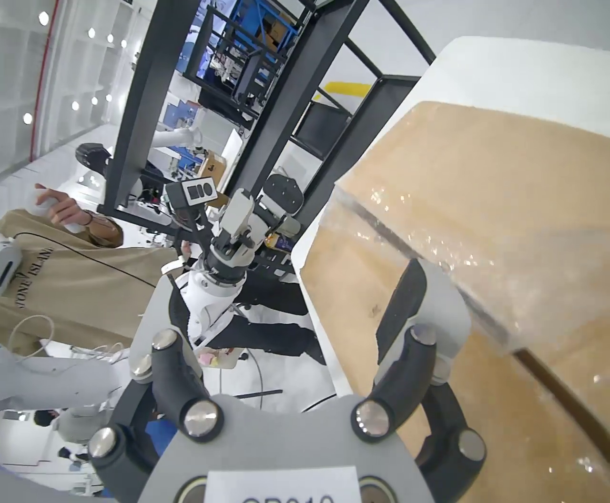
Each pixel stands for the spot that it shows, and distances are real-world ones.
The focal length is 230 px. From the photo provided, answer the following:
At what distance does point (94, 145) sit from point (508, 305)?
195.4cm

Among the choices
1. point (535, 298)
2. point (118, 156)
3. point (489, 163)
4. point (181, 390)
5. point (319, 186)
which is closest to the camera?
point (181, 390)

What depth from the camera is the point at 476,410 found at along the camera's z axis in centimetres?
12.1

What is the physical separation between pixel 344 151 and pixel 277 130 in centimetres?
40.4

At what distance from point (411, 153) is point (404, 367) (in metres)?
0.205

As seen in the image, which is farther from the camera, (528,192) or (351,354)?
(351,354)

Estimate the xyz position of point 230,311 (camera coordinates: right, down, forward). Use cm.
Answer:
(-12.2, 11.2, 40.1)

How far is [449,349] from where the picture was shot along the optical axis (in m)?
0.076

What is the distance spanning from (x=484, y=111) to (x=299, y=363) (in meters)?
1.400

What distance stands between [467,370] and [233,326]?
93.3cm

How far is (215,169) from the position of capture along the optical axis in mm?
1663

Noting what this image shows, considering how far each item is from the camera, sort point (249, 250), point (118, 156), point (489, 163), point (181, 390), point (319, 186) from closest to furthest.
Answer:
point (181, 390)
point (489, 163)
point (249, 250)
point (118, 156)
point (319, 186)

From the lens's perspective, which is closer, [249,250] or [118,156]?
[249,250]

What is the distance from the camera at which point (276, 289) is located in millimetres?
1141

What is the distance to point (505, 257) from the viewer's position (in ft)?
0.427

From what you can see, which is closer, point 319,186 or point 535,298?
point 535,298

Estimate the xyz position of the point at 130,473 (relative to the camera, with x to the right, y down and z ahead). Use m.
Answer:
(-0.042, 0.056, 0.052)

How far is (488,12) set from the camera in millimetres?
1027

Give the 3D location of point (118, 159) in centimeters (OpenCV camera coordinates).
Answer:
(-43.9, -21.2, 53.4)

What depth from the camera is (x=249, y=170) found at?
76.2 centimetres

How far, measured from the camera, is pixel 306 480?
0.046 m

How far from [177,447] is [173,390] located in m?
0.015

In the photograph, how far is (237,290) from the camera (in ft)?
1.185
